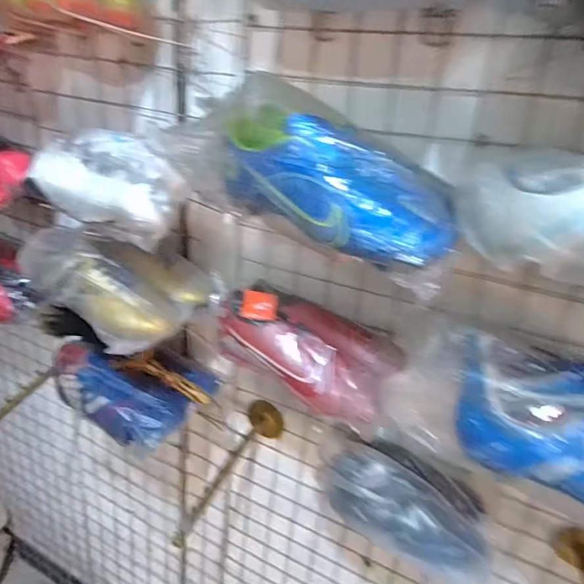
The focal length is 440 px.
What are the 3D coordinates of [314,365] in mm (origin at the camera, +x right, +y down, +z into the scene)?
(27, 86, 510)

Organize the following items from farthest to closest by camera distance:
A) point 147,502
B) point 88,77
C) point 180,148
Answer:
point 147,502 > point 88,77 > point 180,148

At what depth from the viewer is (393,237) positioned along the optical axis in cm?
39.2

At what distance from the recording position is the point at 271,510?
2.849 ft

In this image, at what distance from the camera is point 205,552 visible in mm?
1013

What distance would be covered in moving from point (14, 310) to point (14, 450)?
70.6cm

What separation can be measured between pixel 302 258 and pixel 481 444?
336mm

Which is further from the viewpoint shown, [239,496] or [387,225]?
[239,496]

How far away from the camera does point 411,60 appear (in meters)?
0.489

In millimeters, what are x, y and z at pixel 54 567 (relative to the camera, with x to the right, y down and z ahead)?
(-747, 867, 1372)

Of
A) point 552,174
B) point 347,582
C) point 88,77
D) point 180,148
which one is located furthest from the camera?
point 347,582

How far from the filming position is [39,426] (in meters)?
1.159

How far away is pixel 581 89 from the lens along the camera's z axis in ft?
1.417

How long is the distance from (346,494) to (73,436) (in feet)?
2.745

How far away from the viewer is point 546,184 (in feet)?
1.134

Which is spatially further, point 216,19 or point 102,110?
point 102,110

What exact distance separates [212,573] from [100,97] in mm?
1053

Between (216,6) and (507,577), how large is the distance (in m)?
0.910

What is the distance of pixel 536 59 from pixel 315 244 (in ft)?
0.979

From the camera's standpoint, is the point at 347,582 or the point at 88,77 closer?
the point at 88,77

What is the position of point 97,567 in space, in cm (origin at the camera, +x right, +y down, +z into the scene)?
(-59.8, 84.8, 134.3)

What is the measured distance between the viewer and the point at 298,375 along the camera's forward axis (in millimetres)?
512

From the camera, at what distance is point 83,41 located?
65.9 centimetres
